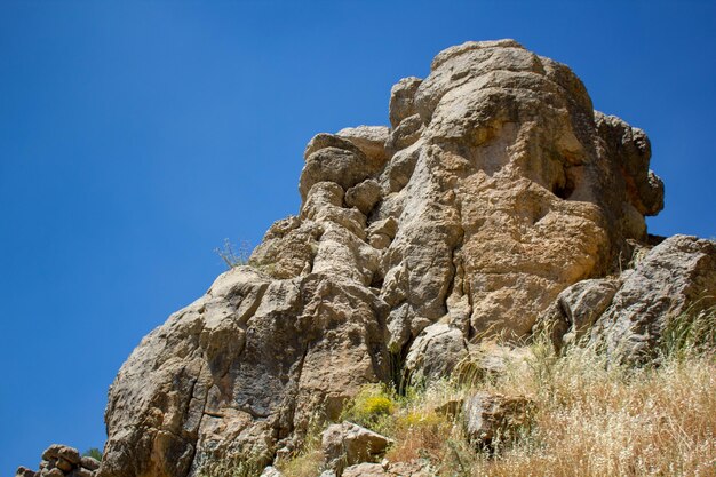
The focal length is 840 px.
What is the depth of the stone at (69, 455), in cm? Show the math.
Edge pixels: (59, 448), (80, 460)
Real span ≈ 32.4 cm
Span in pixels = √((80 - 59)² + (460 - 448)²) = 24 px
Distance = focal length × real span / span in pixels = 840 × 32.4 / 24 = 1134.0 cm
